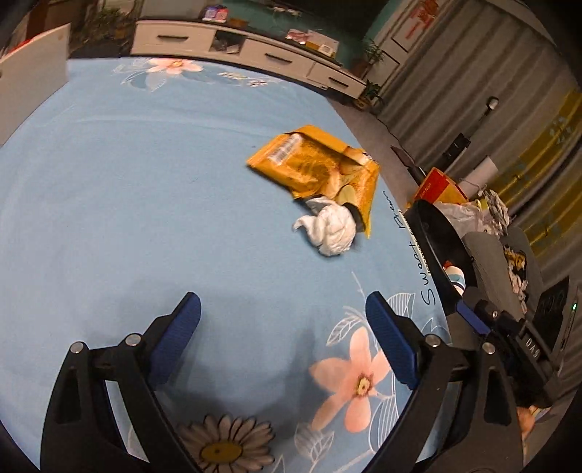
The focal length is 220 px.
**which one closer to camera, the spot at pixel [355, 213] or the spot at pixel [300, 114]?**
the spot at pixel [355, 213]

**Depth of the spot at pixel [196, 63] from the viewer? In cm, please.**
~32.2 centimeters

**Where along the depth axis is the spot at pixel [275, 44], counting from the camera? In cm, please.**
~121.5 centimeters

